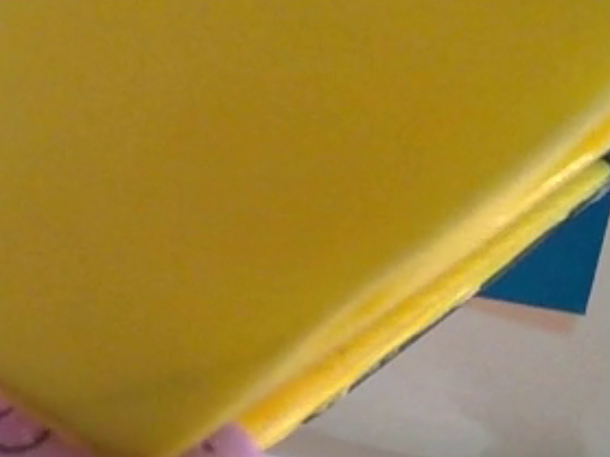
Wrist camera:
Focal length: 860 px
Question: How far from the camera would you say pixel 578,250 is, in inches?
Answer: 25.0 in

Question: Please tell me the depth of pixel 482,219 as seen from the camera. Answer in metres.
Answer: 0.036 m

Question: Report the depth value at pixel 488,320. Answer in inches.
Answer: 26.0 in

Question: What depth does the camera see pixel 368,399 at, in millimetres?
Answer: 693 mm

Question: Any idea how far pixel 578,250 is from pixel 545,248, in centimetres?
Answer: 2.1 cm

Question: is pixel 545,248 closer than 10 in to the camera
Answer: Nope

